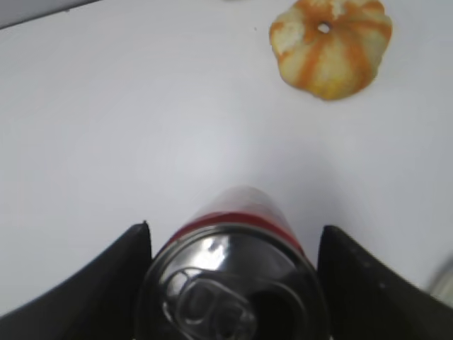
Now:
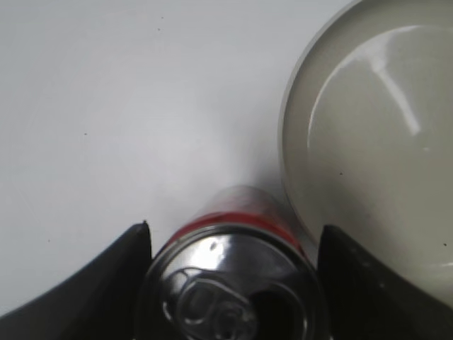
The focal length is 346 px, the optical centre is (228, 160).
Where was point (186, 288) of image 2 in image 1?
moved
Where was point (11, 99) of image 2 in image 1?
hidden
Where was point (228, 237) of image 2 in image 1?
moved
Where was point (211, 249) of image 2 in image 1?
moved
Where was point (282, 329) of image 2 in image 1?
on the gripper
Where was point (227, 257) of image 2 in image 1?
moved
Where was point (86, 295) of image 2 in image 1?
on the gripper
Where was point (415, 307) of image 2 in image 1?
on the gripper
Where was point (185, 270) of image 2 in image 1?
moved
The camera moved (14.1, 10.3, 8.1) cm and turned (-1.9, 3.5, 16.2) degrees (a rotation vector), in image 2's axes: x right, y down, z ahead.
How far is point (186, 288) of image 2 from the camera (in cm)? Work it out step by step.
In image 1: it moved, so can't triangulate
Depth ≈ 8.7 cm
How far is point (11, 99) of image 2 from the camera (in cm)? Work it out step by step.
In image 1: hidden, so can't triangulate
Depth ≈ 23.3 cm
